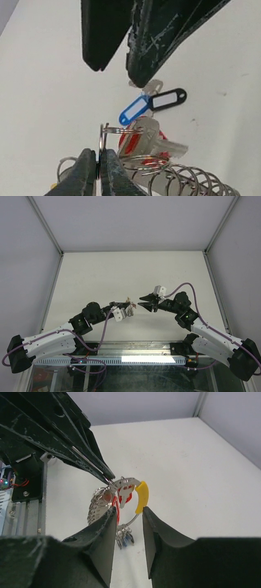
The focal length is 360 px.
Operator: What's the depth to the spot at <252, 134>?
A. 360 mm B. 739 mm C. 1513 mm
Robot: A
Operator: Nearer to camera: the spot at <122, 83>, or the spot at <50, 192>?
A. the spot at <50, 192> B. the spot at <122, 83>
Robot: A
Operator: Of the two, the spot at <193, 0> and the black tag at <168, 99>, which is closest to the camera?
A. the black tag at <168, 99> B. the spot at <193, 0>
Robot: B
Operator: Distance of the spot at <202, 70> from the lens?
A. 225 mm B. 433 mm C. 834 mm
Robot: B
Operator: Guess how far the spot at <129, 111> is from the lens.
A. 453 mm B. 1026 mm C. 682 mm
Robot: A
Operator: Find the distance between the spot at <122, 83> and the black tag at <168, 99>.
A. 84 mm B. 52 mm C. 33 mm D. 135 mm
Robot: A
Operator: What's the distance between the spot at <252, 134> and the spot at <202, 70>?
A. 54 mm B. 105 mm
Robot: B
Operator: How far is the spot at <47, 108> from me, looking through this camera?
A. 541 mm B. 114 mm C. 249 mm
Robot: A
